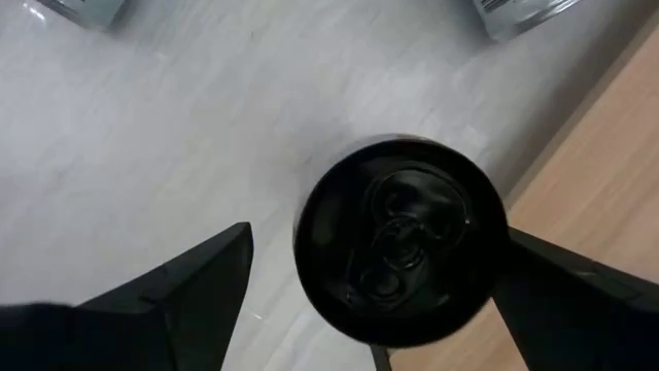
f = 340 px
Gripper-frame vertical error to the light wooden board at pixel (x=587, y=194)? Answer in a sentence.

In the gripper frame, the vertical correction needed to align with the light wooden board at pixel (x=587, y=194) is 0.8 in down.

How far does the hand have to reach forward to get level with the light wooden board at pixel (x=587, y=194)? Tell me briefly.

About 3.6 in.

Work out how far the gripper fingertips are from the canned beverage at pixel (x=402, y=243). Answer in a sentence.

It's 1.1 in.

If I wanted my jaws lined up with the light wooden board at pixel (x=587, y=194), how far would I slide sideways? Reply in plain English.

Roughly 5.8 in right for the light wooden board at pixel (x=587, y=194).

